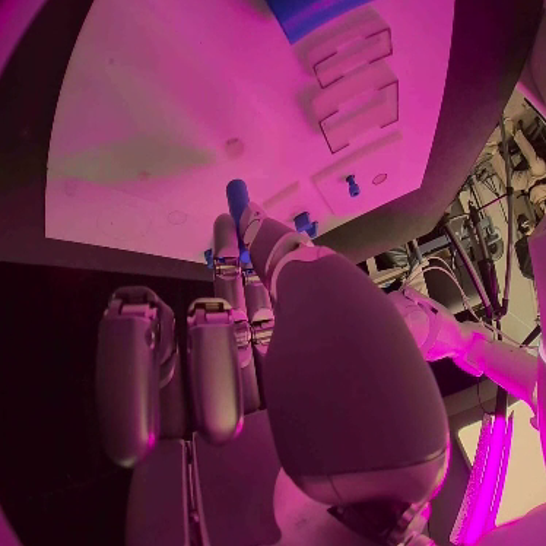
Tell me how far into the scene pixel (275, 95) sits, measured from the camera.
12.3 centimetres or so.

What's the camera-distance offset of pixel (438, 184) beyond pixel (286, 197)?
My estimate is 4.9 centimetres.

Is it pixel (200, 140) or pixel (314, 183) that's closer to the camera?
That would be pixel (200, 140).

